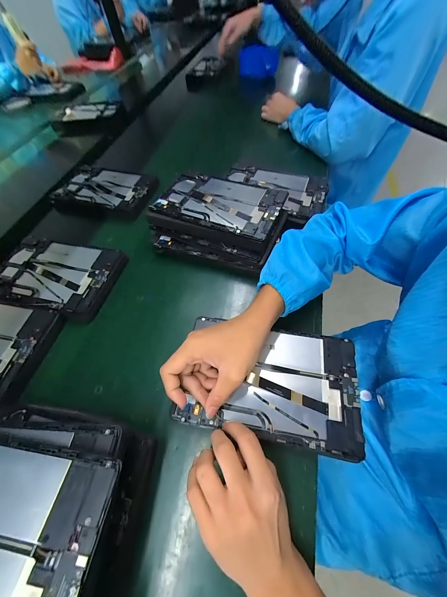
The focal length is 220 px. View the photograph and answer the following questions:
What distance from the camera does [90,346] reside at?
0.372 meters

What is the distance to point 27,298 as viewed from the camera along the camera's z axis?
0.402 meters

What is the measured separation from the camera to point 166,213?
1.385 ft

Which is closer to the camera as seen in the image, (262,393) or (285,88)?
(262,393)

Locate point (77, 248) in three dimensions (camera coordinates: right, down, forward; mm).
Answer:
(-313, -107, 467)

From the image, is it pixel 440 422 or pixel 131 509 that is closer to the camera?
pixel 440 422

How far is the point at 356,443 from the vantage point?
26.5 cm

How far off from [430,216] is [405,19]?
45.1cm

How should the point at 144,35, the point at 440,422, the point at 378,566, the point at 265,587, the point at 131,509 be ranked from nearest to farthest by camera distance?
the point at 265,587 < the point at 440,422 < the point at 131,509 < the point at 378,566 < the point at 144,35

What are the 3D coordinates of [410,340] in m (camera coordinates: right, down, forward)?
(0.219, 0.049, 0.257)

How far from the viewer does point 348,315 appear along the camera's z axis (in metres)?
0.582

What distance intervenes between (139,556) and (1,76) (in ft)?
5.151

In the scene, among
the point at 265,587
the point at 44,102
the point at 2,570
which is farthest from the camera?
the point at 44,102

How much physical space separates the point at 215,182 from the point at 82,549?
1.776 ft

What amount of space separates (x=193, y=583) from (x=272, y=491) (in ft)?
0.483

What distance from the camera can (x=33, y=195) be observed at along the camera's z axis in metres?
1.639

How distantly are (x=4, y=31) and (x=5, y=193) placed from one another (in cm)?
95.8

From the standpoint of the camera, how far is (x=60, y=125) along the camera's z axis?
2.646 ft

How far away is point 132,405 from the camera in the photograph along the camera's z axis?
313 millimetres

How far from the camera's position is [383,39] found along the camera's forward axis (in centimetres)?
42.7

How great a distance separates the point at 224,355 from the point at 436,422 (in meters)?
0.229

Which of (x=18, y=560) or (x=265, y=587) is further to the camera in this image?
(x=265, y=587)

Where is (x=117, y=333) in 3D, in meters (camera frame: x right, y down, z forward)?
(-0.191, 0.063, 0.392)
